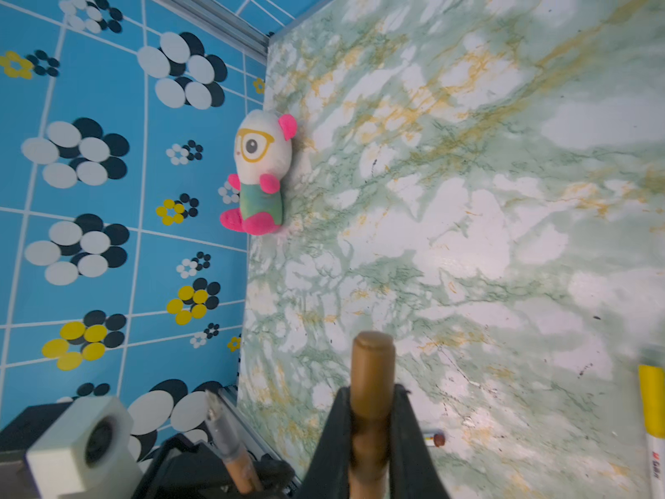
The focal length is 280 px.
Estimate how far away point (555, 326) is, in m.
0.223
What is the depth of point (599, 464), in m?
0.201
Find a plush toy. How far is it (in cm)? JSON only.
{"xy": [264, 148], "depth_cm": 42.8}
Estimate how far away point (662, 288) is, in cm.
18.5
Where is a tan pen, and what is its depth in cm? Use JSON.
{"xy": [372, 350], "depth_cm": 7.3}
